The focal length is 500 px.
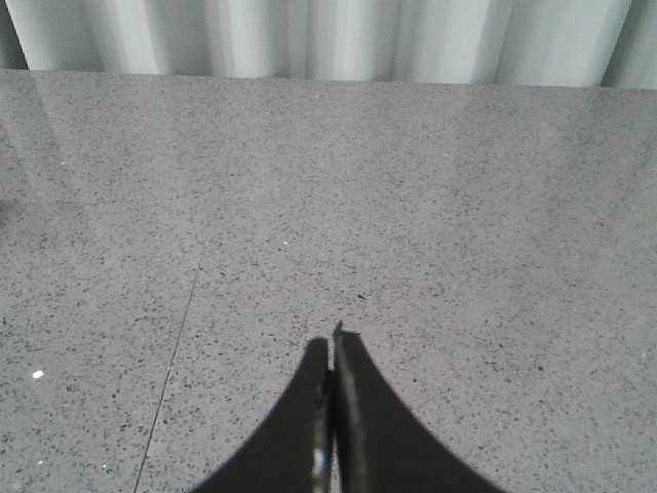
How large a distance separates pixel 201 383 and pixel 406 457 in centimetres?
26.7

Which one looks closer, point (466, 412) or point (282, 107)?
point (466, 412)

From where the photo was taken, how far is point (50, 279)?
373mm

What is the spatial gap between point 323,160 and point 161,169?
15.6 centimetres

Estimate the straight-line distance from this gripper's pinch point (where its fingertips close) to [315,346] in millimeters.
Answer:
13

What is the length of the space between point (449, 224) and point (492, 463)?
204mm

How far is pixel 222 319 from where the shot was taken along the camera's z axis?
0.350 metres

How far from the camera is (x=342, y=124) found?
558 millimetres

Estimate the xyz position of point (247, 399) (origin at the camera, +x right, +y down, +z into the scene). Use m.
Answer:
(-0.047, 0.099, 0.306)

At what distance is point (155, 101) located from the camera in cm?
58.6

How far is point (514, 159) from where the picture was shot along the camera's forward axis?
0.514 metres

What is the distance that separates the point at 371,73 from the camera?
64.0 centimetres

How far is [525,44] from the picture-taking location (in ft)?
2.103

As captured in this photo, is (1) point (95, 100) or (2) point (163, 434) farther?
(1) point (95, 100)

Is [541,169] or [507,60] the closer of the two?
[541,169]

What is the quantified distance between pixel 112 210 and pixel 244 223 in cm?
11.5

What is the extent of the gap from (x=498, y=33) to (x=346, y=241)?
0.382 meters

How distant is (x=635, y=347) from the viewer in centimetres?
34.3

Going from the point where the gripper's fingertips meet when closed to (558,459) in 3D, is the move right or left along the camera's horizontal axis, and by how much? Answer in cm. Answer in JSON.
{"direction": "right", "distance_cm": 12.7}

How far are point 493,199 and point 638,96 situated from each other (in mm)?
321

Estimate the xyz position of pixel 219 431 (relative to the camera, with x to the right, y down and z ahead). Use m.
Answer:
(-0.060, 0.112, 0.290)

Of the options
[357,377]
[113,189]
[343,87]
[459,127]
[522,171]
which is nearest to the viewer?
[357,377]

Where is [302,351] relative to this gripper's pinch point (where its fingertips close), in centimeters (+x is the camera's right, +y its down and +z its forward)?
(-1.8, 4.5, 21.6)

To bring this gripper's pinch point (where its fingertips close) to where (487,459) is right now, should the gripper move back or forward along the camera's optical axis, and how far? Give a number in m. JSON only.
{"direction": "forward", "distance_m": 0.166}

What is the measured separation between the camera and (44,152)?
1.639ft

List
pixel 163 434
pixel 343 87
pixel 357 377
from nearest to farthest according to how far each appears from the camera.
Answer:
1. pixel 357 377
2. pixel 163 434
3. pixel 343 87

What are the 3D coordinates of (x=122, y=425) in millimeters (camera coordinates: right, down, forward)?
(-116, 109, 291)
